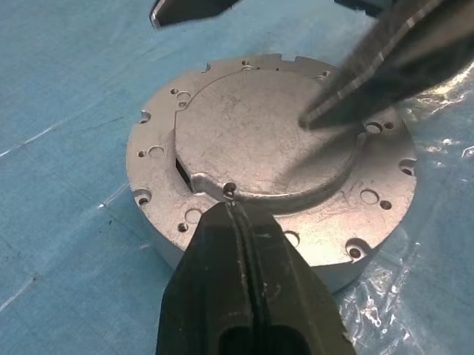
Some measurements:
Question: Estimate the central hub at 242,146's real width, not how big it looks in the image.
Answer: 0.06 m

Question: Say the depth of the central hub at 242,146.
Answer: 0.11 m

